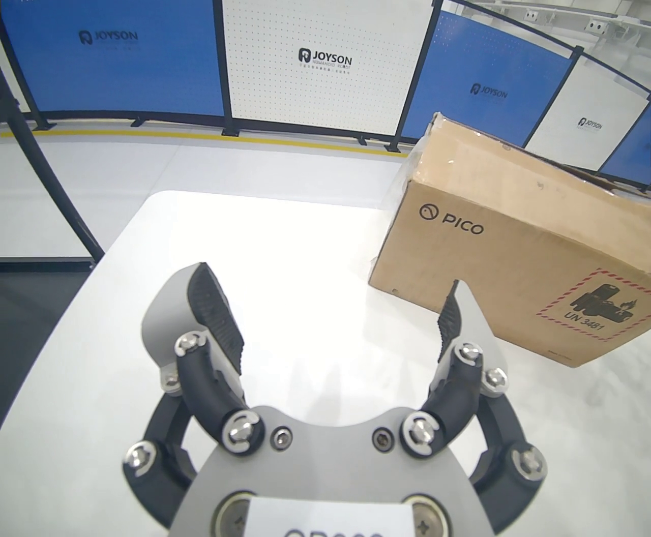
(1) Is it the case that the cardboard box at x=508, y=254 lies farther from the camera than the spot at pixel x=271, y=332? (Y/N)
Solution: N.
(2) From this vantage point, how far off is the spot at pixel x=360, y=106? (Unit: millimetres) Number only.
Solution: 2003
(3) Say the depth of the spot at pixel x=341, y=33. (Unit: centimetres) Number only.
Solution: 163.4
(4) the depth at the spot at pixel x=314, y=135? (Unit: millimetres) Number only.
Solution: 2146
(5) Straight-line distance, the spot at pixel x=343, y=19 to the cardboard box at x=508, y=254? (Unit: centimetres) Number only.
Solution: 217.2
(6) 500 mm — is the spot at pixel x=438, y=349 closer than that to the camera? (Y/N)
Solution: Y.
